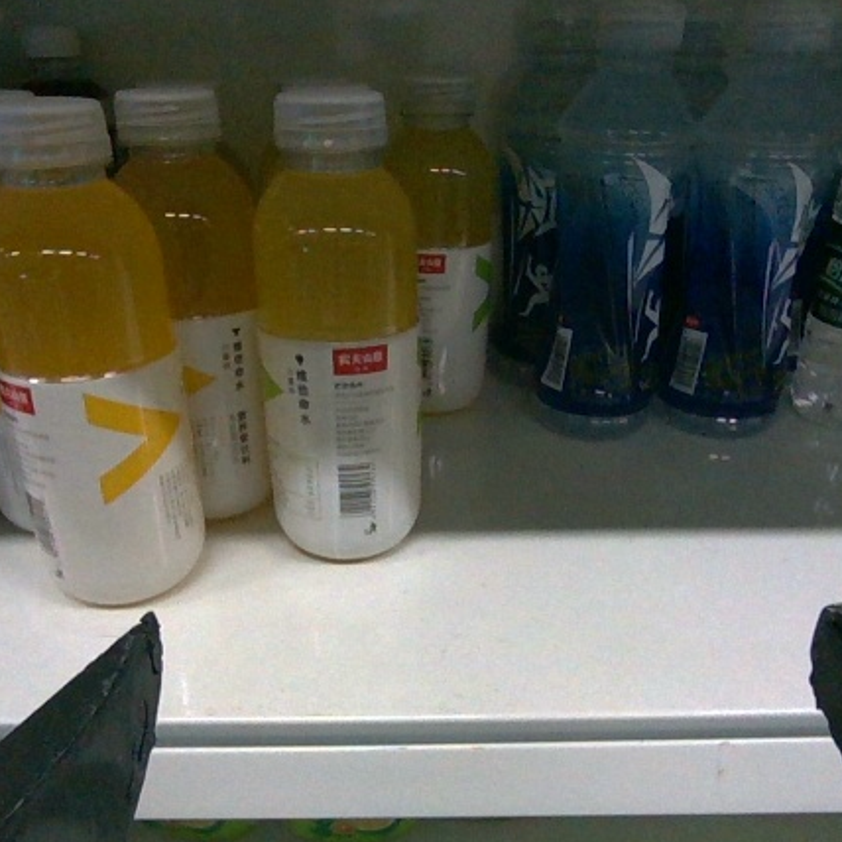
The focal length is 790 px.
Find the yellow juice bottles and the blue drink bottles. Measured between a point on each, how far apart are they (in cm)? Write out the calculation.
Yellow juice bottles: pixel (335, 311), depth ≈ 29.5 cm
Blue drink bottles: pixel (628, 235), depth ≈ 40.1 cm
Gap across the image ≈ 15.2 cm
Depth gap = 40.1 - 29.5 = 10.6 cm
Distance = √(gap across the image² + depth gap²) = √(15.2² + 10.6²) = 18.5 cm
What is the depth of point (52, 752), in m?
0.08
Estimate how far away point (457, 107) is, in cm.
42.3
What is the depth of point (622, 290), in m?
0.41
